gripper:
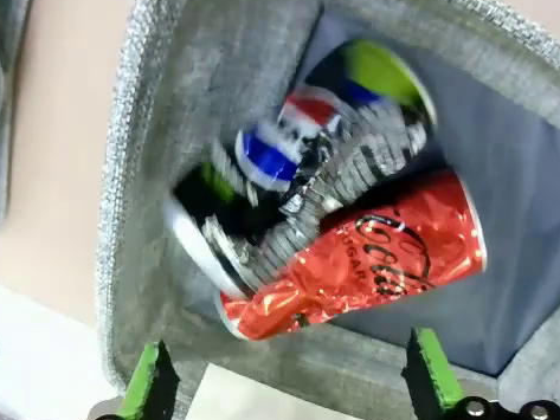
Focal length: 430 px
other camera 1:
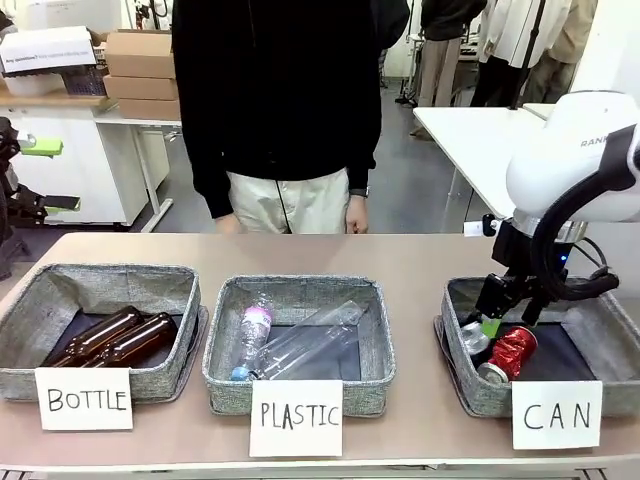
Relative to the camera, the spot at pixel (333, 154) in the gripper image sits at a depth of 172 mm.
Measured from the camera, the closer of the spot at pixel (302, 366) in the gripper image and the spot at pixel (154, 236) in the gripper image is the spot at pixel (154, 236) in the gripper image.
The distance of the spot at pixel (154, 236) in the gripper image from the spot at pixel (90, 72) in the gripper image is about 95 mm.
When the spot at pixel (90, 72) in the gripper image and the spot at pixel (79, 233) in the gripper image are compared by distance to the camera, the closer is the spot at pixel (90, 72) in the gripper image.
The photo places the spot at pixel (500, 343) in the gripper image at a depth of 237 mm.
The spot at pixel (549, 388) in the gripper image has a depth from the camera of 226 mm.
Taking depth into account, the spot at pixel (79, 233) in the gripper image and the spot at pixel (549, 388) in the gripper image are 321 mm apart.
